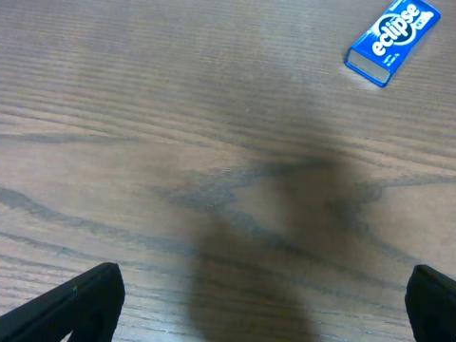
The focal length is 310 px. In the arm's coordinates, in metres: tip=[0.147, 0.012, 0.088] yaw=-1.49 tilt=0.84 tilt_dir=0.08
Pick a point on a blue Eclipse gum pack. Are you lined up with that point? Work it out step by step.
Blue Eclipse gum pack: pixel (375, 57)
Where the gripper would land if lowered straight down: (260, 288)
Error right in the image: about 0.082 m
Error up in the image: about 0.159 m
Image right, in the arm's axes = (cos(yaw), sin(yaw)) = (cos(-1.49), sin(-1.49)) = (0.081, -0.997)
Image up, in the arm's axes = (-sin(yaw), cos(yaw)) = (0.997, 0.081)
Move = error right * image right + error up * image up = 0.082 * (0.081, -0.997) + 0.159 * (0.997, 0.081) = (0.165, -0.069) m
Goal = tip + move = (0.147, 0.012) + (0.165, -0.069) = (0.312, -0.057) m
Length of the move = sqrt(0.165^2 + (-0.069)^2) = 0.179 m
Lined up (within 0.02 m)? 0.179 >= 0.02, so no
